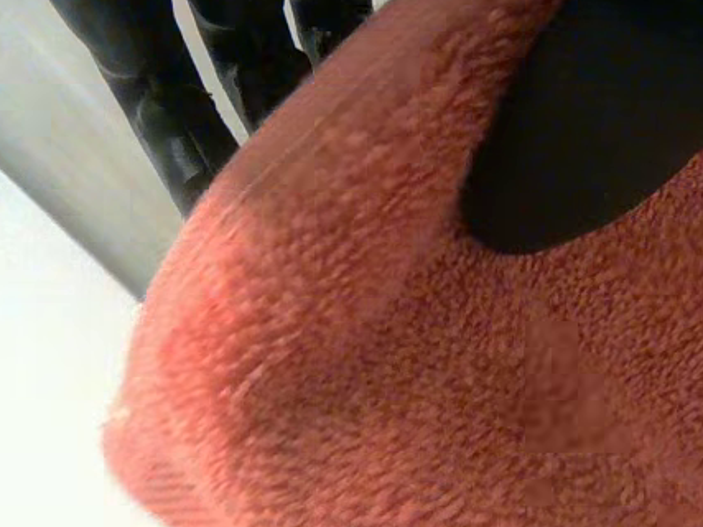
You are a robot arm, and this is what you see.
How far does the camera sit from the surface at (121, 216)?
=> Around 626 millimetres.
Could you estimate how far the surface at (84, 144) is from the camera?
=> Somewhere near 637 millimetres.
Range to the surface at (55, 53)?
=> It's 645 millimetres away.
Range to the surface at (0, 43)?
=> Looks like 662 millimetres.
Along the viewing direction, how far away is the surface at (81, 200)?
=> Roughly 638 millimetres from the viewpoint.
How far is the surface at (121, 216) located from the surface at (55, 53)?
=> About 170 millimetres, straight-line.
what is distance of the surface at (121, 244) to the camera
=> The surface at (121, 244) sits about 627 millimetres away.
